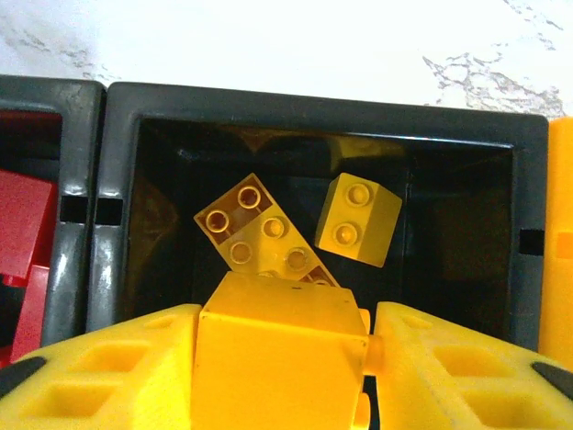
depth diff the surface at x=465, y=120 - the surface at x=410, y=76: -8.0 cm.
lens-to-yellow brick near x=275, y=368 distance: 8.0 cm.
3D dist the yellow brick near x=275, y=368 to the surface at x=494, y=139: 8.2 cm.
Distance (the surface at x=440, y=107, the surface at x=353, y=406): 7.9 cm.
